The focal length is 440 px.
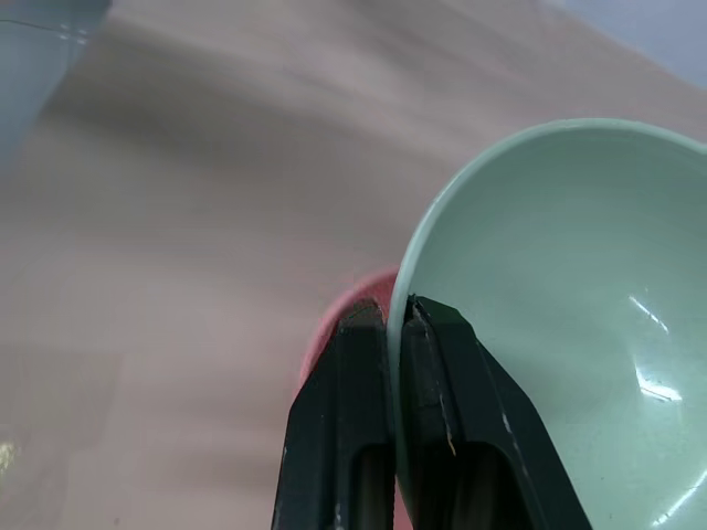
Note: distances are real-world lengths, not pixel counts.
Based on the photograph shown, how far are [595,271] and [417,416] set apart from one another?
9.0cm

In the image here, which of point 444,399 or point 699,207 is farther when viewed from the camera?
point 699,207

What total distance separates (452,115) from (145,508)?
337 millimetres

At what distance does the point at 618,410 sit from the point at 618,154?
0.247ft

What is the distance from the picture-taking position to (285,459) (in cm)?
6.0

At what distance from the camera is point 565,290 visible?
0.126 m

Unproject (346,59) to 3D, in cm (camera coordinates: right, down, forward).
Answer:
(-0.1, -16.1, 33.8)

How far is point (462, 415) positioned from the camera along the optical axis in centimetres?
6.1

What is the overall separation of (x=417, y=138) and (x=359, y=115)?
0.047 metres

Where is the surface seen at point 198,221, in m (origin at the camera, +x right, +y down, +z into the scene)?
(-0.076, -0.022, 0.221)

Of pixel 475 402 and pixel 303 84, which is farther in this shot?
pixel 303 84

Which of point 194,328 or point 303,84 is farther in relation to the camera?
point 303,84

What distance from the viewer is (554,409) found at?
12.4 cm

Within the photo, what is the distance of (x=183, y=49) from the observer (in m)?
0.273

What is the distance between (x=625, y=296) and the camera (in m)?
0.130

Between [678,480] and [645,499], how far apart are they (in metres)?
0.012

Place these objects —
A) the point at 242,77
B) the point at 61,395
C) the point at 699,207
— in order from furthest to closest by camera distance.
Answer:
the point at 242,77
the point at 61,395
the point at 699,207

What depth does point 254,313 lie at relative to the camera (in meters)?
0.210

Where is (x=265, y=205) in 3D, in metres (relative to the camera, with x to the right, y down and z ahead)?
(-0.045, -0.033, 0.242)

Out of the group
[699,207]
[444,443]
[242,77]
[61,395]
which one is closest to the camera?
[444,443]

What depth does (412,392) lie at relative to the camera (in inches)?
2.72

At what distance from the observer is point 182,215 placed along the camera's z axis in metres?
0.219

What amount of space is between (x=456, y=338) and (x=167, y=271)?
6.51 inches
